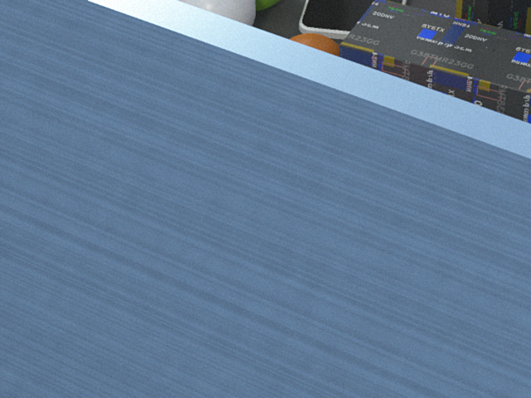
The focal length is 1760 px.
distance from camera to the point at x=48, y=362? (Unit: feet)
3.0
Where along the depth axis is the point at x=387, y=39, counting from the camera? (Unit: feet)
4.1
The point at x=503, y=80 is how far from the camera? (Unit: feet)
3.9
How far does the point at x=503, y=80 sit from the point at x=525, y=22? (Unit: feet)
0.3
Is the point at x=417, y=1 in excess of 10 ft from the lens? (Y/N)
N.
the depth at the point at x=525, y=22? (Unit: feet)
4.2
